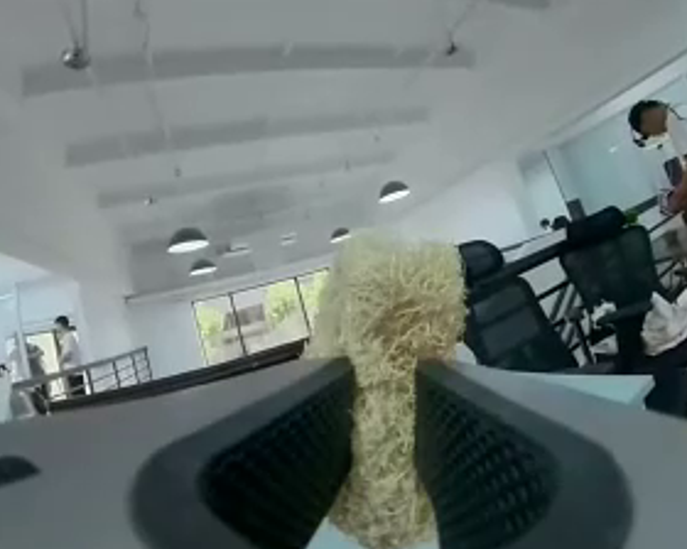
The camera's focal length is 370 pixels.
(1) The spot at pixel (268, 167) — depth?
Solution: 6.38 m
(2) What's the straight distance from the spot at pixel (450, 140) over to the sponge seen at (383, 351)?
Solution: 6.47 m
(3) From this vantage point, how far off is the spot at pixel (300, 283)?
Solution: 8.03 m
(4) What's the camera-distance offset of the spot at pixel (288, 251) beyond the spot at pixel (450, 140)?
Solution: 1.97 m
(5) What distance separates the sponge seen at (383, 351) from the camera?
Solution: 0.12 m
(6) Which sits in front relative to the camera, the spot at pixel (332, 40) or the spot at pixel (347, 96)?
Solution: the spot at pixel (332, 40)
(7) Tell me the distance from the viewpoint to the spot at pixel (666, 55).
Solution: 2.28 m
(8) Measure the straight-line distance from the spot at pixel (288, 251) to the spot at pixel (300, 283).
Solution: 0.74 m
